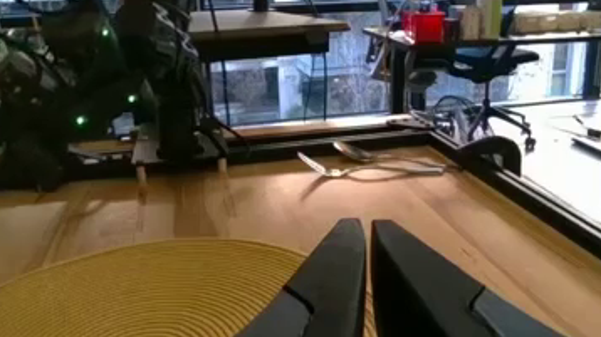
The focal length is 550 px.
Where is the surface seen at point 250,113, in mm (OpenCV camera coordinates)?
(-299, -340, 3334)

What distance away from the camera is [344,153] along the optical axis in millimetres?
758

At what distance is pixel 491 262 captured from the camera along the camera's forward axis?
0.478 metres

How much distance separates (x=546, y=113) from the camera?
3.710 metres

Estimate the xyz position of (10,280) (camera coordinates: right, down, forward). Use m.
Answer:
(-0.250, 0.097, 0.482)

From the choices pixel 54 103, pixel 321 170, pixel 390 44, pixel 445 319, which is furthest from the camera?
pixel 390 44

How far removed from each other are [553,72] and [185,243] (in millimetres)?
3848

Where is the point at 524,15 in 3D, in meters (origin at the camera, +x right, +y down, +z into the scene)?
(1.016, -0.692, 2.400)

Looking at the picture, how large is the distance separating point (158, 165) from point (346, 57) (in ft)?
9.209

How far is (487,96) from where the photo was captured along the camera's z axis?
10.538 ft

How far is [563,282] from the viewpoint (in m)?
0.444

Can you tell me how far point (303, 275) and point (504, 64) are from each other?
294.2 cm

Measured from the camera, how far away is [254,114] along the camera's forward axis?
10.969 ft

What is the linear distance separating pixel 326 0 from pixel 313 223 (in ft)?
10.158

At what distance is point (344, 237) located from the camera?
9.7cm

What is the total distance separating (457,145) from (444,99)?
2746 mm

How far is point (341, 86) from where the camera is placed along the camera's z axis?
11.275 ft

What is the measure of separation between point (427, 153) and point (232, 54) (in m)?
0.497

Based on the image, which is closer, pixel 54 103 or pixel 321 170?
pixel 54 103

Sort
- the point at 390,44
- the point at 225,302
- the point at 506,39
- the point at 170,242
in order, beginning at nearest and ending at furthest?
the point at 225,302, the point at 170,242, the point at 506,39, the point at 390,44

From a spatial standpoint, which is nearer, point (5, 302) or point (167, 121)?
point (5, 302)

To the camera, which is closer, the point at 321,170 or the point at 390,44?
the point at 321,170

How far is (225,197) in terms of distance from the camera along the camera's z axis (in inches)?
25.31
